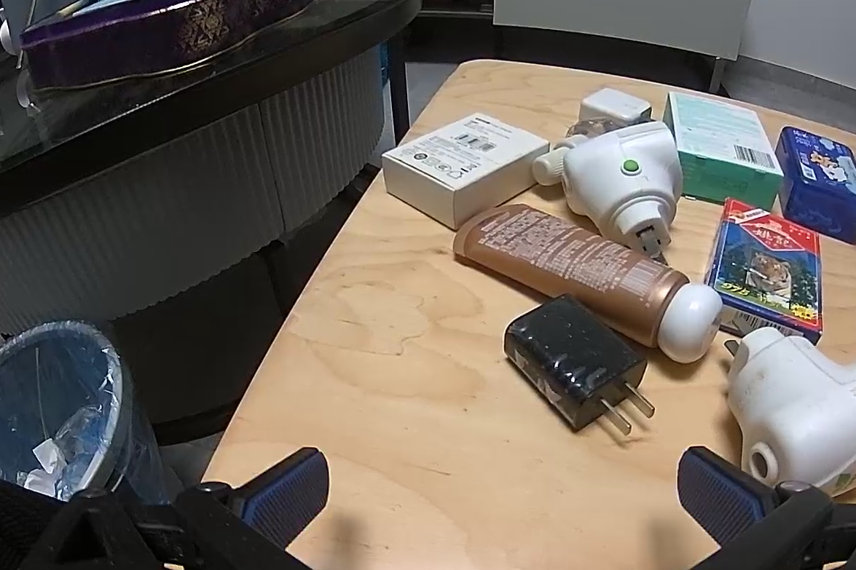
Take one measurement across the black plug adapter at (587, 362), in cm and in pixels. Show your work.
Actual size ≈ 3.8 cm
Edges: (547, 400), (619, 334)
Size in pixels = √((619 − 547)² + (400 − 334)²) = 98 px
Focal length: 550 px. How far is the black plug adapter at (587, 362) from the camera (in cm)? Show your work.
Distance from the camera = focal length × actual size ÷ size in pixels = 550 × 3.8 ÷ 98 = 21.3 cm
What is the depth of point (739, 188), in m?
0.306
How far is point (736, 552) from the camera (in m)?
0.072
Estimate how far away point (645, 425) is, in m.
0.207
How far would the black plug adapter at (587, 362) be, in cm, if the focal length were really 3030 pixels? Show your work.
Distance from the camera = focal length × actual size ÷ size in pixels = 3030 × 3.8 ÷ 98 = 117.5 cm
